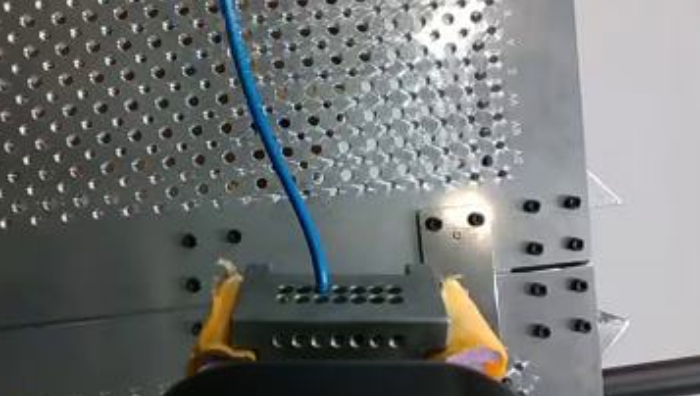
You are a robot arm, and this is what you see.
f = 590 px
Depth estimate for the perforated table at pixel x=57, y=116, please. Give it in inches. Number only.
15.3

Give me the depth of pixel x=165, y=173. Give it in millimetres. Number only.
396

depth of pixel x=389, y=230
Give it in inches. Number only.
16.3

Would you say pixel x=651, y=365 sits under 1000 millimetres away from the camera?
Yep

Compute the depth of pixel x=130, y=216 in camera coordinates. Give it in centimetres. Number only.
39.4

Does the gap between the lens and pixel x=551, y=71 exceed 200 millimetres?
Yep

